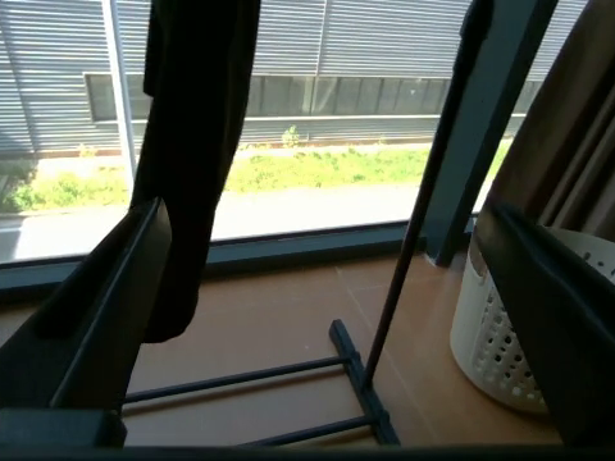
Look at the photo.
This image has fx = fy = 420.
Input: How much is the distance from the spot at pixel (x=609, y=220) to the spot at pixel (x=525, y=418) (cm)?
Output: From the spot at pixel (x=609, y=220) to the spot at pixel (x=525, y=418) it is 69.2 cm.
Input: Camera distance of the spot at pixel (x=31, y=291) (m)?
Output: Measured from the camera, the spot at pixel (x=31, y=291) is 1.073 m away.
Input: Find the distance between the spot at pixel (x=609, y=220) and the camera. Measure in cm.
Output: Relative to the camera, the spot at pixel (x=609, y=220) sits at a depth of 129.5 cm.
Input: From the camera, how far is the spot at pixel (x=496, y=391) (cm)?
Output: Along the camera's viewing axis, the spot at pixel (x=496, y=391) is 102.2 cm out.
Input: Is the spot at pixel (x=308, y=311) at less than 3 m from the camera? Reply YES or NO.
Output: YES
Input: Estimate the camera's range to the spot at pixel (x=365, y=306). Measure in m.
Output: The spot at pixel (x=365, y=306) has a depth from the camera of 1.185 m.
